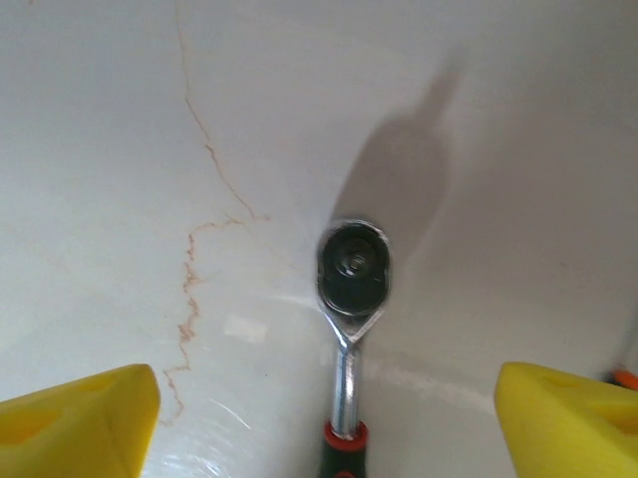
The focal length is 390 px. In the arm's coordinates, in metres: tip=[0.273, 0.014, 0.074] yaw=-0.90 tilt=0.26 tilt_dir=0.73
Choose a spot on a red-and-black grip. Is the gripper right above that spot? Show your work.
Red-and-black grip: at (344, 458)
Going straight down, the gripper lands at: (327, 316)
Gap right in the picture ≈ 0.006 m
Gap up in the picture ≈ -0.057 m
Picture right, in the arm's axes = (cos(yaw), sin(yaw)) = (cos(-0.90), sin(-0.90)) = (0.622, -0.783)
Picture up, in the arm's axes = (-sin(yaw), cos(yaw)) = (0.783, 0.622)
Move = gap right × picture right + gap up × picture up = 0.006 × (0.622, -0.783) + (-0.057) × (0.783, 0.622) = (-0.041, -0.040) m
New position = tip + move = (0.273, 0.014) + (-0.041, -0.040) = (0.232, -0.026) m
Distance to move = √((-0.041)² + (-0.040)²) = 0.057 m
Lined up (within 0.02 m)? 0.057 ≥ 0.02, so no
